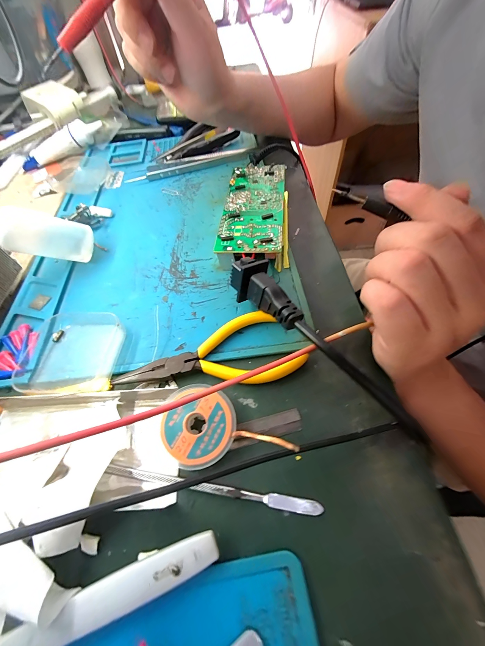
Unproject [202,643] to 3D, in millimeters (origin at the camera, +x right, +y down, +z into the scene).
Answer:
(-17, 135, 106)

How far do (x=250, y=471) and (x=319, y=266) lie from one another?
0.17m

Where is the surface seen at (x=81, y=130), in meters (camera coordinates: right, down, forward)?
(-0.228, -0.273, 0.358)

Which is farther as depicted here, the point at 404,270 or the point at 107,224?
the point at 107,224

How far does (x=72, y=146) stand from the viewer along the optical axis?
1.184 ft

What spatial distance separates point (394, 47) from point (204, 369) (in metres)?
0.38

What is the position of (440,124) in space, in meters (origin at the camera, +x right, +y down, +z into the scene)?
(0.187, -0.187, 0.238)

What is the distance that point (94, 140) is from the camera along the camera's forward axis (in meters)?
0.37

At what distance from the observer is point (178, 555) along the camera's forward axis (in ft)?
0.38

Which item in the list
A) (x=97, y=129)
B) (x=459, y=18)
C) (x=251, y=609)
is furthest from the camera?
(x=97, y=129)

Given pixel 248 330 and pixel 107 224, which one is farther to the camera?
pixel 107 224

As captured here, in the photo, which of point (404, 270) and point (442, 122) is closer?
point (404, 270)

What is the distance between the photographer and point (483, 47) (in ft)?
0.64

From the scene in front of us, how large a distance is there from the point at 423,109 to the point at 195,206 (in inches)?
9.74

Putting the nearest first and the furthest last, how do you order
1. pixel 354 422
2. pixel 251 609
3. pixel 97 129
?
pixel 251 609, pixel 354 422, pixel 97 129

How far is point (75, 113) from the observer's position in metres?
0.40

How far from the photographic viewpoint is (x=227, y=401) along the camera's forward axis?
0.509 ft

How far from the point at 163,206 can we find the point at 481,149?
0.988 feet

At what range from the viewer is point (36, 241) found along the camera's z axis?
214mm

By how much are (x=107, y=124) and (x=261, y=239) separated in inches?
14.28

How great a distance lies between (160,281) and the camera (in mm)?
226

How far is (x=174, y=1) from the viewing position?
18.3cm

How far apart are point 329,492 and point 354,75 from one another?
0.44 meters
